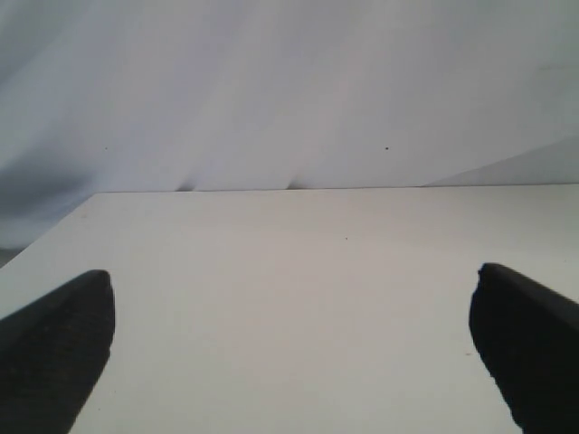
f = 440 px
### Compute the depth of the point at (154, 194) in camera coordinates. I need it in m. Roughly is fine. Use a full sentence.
From the lens, the point at (154, 194) is about 0.73 meters away.

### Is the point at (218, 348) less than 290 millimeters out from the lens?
No.

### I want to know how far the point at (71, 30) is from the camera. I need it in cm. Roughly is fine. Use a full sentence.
The depth of the point at (71, 30) is 57 centimeters.

